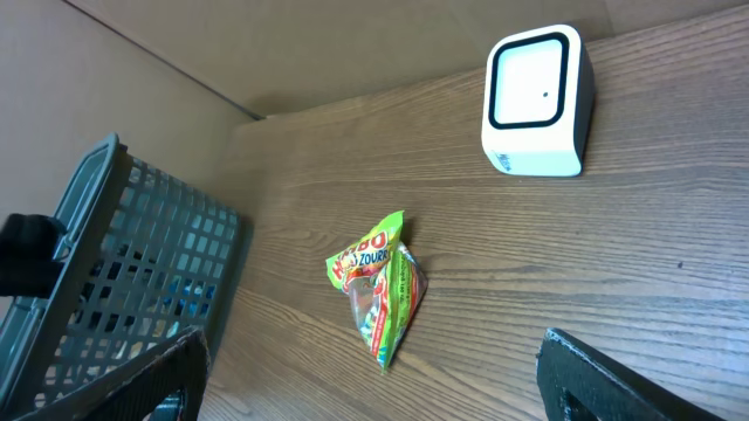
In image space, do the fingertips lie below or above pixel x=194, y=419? above
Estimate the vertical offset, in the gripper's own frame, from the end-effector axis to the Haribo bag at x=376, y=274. down by 0.177 meters
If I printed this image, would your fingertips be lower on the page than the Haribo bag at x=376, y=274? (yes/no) yes
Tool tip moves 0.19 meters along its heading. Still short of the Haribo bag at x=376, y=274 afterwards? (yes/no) yes
